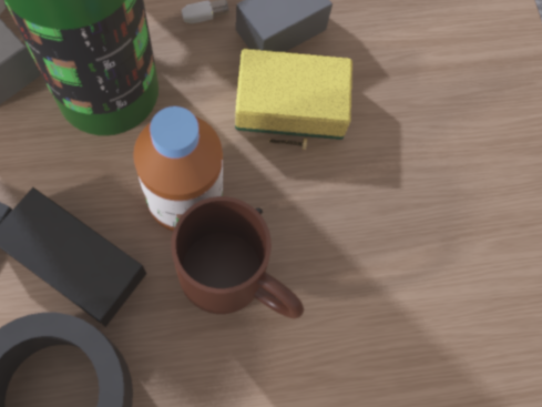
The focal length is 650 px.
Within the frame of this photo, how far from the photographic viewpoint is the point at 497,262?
0.529m

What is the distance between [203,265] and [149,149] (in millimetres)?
121

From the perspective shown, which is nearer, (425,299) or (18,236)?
(18,236)

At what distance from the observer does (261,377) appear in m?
0.487

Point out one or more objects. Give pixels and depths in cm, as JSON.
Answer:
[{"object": "box", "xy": [69, 255], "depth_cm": 47.7}, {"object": "mug", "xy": [227, 258], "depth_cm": 51.0}]

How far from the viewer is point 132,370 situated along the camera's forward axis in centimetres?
48.2

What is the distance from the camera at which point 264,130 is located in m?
0.547

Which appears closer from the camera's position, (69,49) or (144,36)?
(69,49)

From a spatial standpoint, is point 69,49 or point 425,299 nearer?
point 69,49

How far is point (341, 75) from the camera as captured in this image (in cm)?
53.6

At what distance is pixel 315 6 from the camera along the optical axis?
1.805 ft

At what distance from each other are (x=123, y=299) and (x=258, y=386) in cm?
11.9

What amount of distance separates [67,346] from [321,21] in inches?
13.42

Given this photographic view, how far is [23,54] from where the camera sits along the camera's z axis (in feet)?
1.697

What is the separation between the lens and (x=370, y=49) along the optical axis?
0.587 metres

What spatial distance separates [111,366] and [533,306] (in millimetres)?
323

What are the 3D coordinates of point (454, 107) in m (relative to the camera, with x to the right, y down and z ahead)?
(0.159, -0.084, 0.573)

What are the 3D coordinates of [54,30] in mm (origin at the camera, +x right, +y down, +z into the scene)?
(-133, -107, 396)
